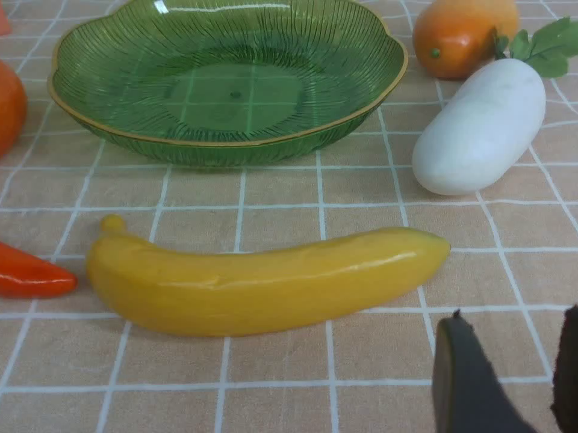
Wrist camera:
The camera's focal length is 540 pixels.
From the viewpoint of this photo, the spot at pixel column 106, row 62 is 43.7 cm away.
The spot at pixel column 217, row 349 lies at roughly 25.4 cm from the camera.
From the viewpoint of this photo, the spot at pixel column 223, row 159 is 33.0 cm away.
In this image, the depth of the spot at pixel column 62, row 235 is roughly 31.3 cm.
